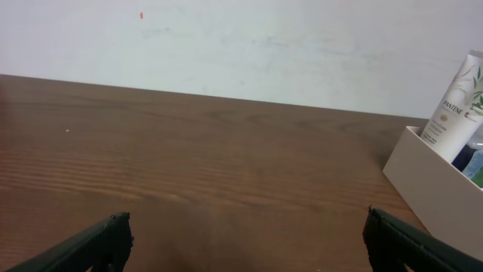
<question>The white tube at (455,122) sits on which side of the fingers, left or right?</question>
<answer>Right, that's it.</answer>
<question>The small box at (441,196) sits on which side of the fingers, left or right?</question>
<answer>Right, that's it.</answer>
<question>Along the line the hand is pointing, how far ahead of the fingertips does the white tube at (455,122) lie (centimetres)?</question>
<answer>21.8 cm along the approach axis.</answer>
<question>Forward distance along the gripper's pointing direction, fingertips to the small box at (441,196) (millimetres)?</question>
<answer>Roughly 170 mm ahead of the tips.</answer>
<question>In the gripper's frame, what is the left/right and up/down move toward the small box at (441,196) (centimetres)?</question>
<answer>To line the gripper up with the small box at (441,196) in its own frame, it should move 24.9 cm to the right and 12.8 cm down.</answer>
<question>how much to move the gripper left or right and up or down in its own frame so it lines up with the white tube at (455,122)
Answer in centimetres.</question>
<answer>You'd move 27.2 cm to the right and 4.8 cm down.</answer>
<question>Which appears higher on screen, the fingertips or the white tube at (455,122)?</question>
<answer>In the camera image, the white tube at (455,122) appears higher than the fingertips.</answer>
